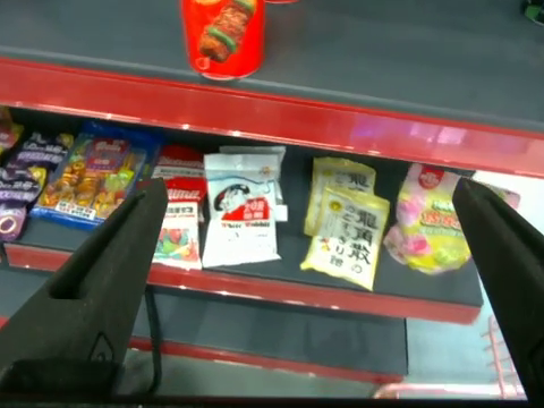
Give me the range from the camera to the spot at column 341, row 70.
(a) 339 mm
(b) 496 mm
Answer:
a
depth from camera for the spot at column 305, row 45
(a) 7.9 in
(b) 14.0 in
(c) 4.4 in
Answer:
b
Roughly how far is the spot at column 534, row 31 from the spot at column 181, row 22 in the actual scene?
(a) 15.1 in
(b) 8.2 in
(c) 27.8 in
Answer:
a
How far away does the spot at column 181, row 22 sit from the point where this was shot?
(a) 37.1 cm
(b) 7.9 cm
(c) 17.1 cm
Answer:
a
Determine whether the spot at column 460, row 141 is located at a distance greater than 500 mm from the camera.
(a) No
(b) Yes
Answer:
a
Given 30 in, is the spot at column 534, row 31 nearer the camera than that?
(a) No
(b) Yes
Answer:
b
